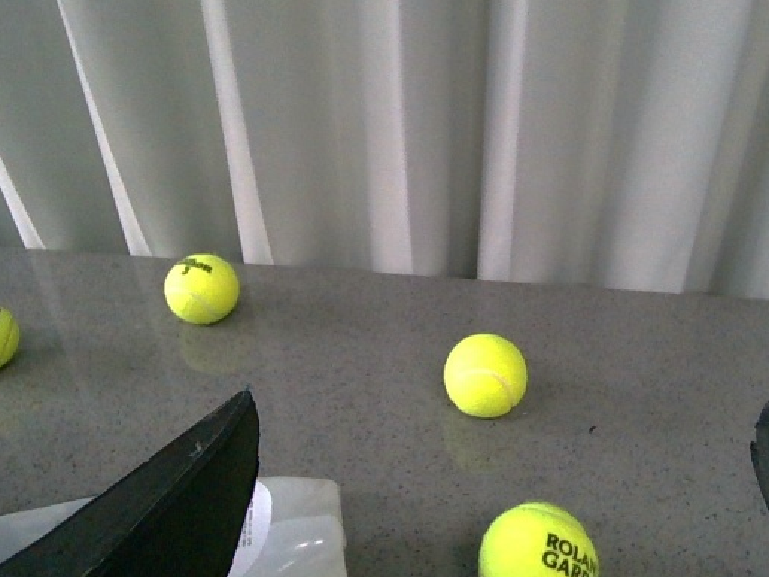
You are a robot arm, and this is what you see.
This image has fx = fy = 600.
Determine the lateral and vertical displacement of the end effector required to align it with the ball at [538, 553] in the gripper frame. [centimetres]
right: 4.0, then down: 21.7
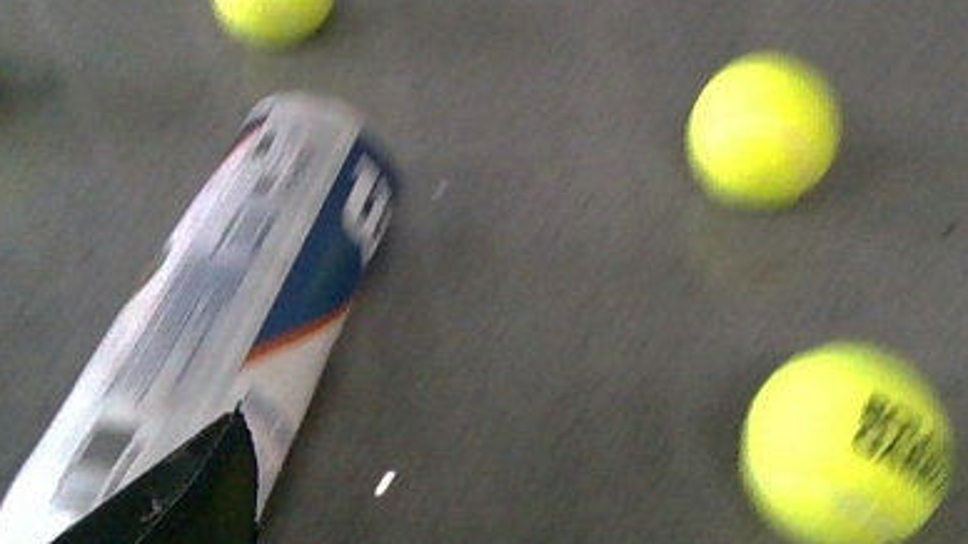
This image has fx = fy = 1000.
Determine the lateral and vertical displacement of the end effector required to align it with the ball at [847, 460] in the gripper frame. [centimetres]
right: 7.7, then down: 14.9
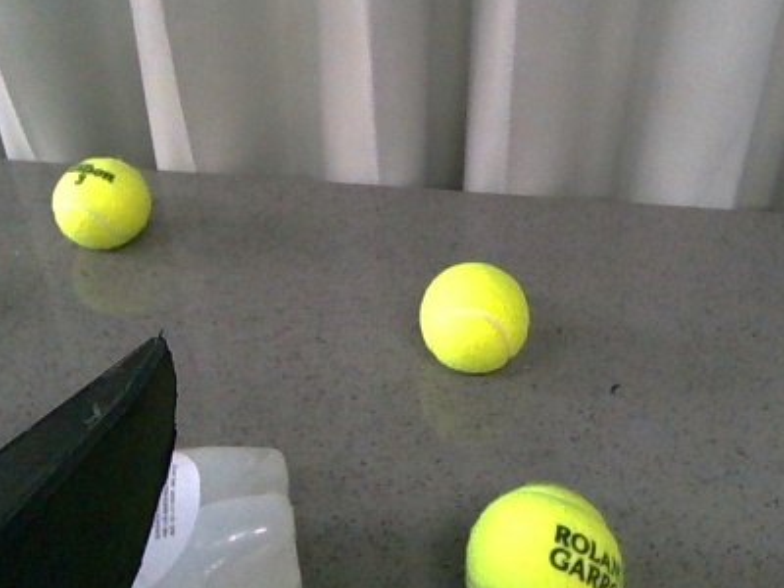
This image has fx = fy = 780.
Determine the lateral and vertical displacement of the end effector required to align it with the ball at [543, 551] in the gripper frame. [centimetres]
right: 4.0, then down: 21.7
